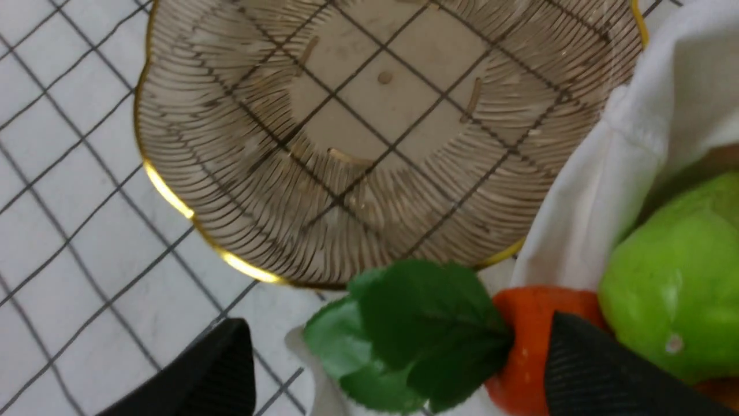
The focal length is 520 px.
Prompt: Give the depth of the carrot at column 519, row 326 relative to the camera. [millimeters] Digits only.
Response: 159

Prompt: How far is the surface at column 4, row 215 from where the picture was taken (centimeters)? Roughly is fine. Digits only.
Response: 30

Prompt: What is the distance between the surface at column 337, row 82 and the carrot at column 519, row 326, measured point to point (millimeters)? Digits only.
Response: 190

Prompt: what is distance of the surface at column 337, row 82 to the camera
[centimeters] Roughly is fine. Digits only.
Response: 30

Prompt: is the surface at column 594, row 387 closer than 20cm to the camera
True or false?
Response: true

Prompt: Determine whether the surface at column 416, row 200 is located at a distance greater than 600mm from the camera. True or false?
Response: false

